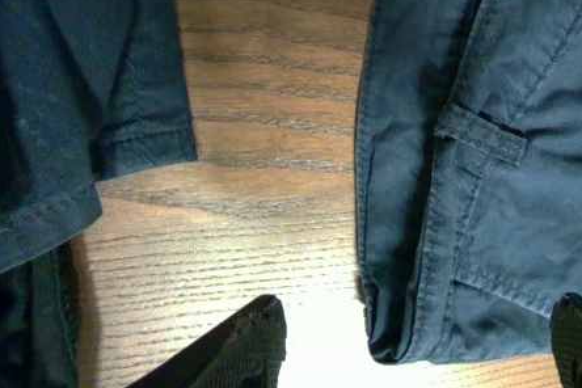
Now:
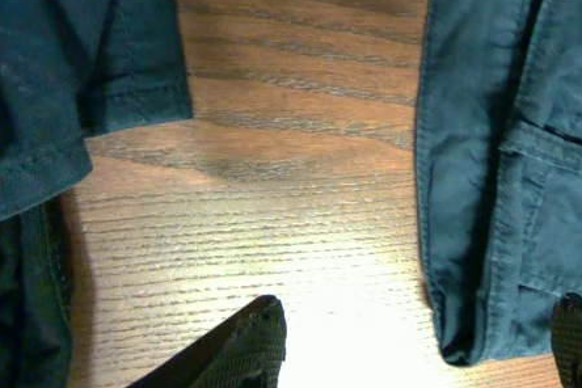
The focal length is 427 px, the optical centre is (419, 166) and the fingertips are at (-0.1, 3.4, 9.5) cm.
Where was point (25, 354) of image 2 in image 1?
out of view
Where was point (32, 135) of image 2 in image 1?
[46, 185]
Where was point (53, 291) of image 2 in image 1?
[60, 330]
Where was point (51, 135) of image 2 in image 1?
[65, 184]
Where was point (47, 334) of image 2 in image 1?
[55, 373]
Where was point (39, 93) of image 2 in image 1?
[55, 145]
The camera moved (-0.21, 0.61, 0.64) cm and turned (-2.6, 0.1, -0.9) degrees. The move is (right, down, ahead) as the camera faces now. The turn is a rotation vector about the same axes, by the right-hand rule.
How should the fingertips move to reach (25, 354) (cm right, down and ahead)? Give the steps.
Same point in image 1: out of view, so can't triangulate
Depth ≈ 12.8 cm
Right of the camera = (x − centre x) × depth ÷ focal length = (25 − 419) × 12.8 ÷ 427 = -11.8 cm
Down from the camera = (y − centre y) × depth ÷ focal length = (354 − 166) × 12.8 ÷ 427 = 5.6 cm
Offset = (right, down, depth) − fingertips = (-11.8, 5.6, 12.8) − (-0.1, 3.4, 9.5) = (-11.7, 2.2, 3.3) cm
Between the fingers? no
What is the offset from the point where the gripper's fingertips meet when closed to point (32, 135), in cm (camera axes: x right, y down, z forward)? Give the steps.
Same point in image 1: (46, 185)
Lens distortion: small
Corrected for the turn = (46, 185) rotated by (2.6, -0.1, 0.9) degrees = (45, 160)
Disparity in y = 160 − 135 = 25 px
Pixels from centre = 160 − 166 = -6 px
Depth = (focal length × move down − pixels from centre × move ahead) ÷ disparity = (427 × 0.61 − (-6) × 0.64) ÷ 25 = (260.47 − (-3.84)) ÷ 25 = 264.31 ÷ 25 = 10.6 cm
Right of the camera = (x − centre x) × depth ÷ focal length = (32 − 419) × 10.6 ÷ 427 = -9.6 cm
Down from the camera = (y − centre y) × depth ÷ focal length = (135 − 166) × 10.6 ÷ 427 = -0.8 cm
Offset = (right, down, depth) − fingertips = (-9.6, -0.8, 10.6) − (-0.1, 3.4, 9.5) = (-9.5, -4.2, 1.1) cm
Between the fingers? no
